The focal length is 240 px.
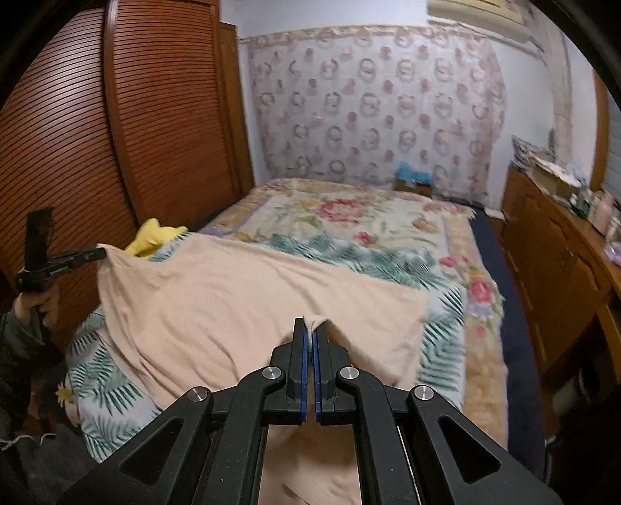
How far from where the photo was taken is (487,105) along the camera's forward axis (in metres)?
1.24

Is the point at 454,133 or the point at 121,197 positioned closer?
the point at 121,197

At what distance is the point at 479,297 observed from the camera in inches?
29.09

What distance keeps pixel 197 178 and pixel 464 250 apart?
4.733 ft

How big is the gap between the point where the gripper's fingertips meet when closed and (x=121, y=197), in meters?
1.09

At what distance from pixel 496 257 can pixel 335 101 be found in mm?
1738

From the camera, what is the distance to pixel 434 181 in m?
1.85

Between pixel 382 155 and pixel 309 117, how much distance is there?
2.441 ft

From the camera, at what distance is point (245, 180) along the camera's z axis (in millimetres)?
1740

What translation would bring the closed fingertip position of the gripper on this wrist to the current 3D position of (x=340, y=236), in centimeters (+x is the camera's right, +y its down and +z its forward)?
(14.9, -17.4, 103.8)

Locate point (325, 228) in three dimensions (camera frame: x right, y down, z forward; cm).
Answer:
(8.3, -18.5, 123.3)

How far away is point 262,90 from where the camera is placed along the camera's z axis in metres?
1.84

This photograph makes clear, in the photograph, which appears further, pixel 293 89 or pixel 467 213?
pixel 293 89

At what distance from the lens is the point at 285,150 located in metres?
2.17

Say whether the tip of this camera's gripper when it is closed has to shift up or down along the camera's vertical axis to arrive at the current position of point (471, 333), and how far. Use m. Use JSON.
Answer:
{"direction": "down", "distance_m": 0.186}

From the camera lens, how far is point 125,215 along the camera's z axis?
82.0 cm

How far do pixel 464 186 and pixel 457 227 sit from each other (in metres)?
0.93

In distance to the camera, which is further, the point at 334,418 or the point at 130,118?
the point at 130,118

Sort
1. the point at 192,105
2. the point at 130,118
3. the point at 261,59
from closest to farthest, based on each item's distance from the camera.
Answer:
the point at 130,118
the point at 192,105
the point at 261,59

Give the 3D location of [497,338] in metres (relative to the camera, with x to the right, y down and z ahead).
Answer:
(0.622, 0.243, 0.590)

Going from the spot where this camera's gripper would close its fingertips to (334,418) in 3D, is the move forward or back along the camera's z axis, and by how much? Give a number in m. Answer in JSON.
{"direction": "back", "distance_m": 0.059}

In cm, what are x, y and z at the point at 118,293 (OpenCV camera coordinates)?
(-34.0, 5.1, 32.7)

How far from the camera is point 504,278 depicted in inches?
32.53

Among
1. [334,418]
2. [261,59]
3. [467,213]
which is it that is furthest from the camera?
[261,59]

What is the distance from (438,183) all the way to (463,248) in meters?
1.10

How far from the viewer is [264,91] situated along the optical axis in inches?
72.36

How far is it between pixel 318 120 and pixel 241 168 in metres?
0.85
